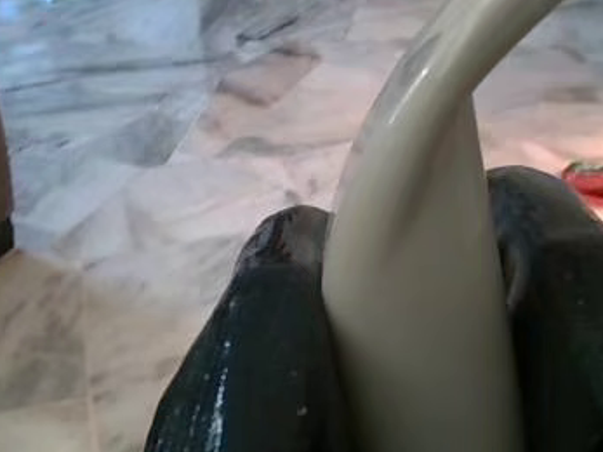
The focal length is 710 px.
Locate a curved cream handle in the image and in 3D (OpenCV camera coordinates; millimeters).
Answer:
[435,251], at (12, 2, 65)

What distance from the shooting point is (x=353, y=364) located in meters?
0.07

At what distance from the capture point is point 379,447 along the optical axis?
2.86 inches

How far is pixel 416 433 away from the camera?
7.1 cm

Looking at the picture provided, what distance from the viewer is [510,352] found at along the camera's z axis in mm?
72

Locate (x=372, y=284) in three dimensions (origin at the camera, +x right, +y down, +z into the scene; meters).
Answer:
(0.007, 0.005, 0.066)

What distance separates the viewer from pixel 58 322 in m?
1.21

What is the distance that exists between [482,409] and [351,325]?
1.7cm

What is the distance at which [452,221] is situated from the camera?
0.07m

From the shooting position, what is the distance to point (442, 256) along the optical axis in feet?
0.21

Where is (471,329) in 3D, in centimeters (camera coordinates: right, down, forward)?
(1.7, 1.0, 6.9)

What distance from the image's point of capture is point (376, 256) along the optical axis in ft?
0.21
